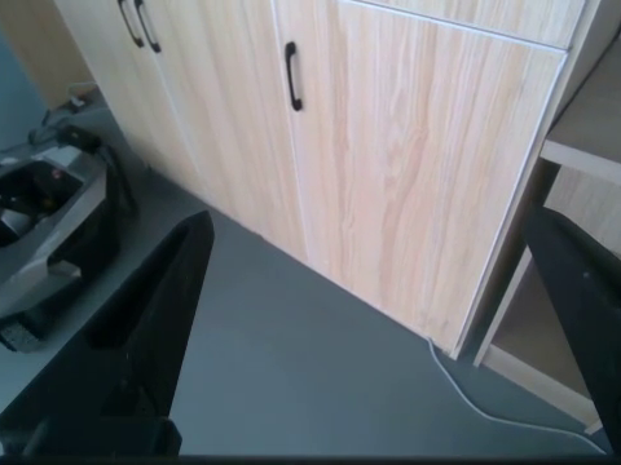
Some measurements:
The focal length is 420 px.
range to the floor at 300,349 ... 105 centimeters
the point at 532,311 depth (from camera) ... 95 centimeters
the point at 249,415 z distance from camera ... 96 centimeters
the point at 32,302 observed depth ... 107 centimeters
